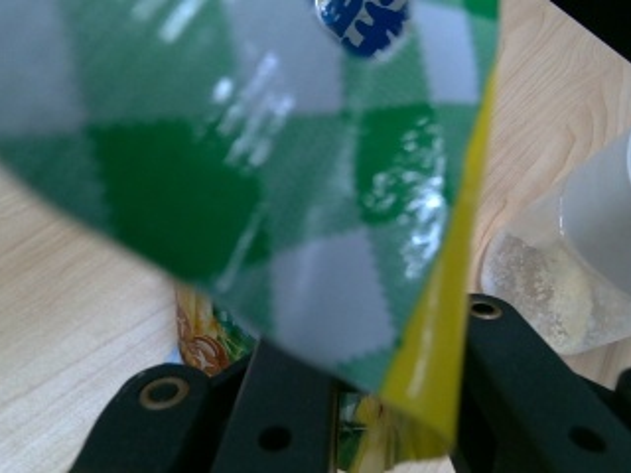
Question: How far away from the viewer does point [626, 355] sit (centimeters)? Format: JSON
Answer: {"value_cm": 25.2}

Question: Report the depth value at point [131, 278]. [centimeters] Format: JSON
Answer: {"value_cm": 18.9}

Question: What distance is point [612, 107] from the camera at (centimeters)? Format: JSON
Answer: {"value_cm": 40.4}

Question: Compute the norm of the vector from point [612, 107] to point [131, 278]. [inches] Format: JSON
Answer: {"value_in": 17.7}

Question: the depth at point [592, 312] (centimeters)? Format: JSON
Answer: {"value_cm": 19.6}

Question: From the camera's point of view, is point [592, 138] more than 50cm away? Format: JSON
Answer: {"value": false}

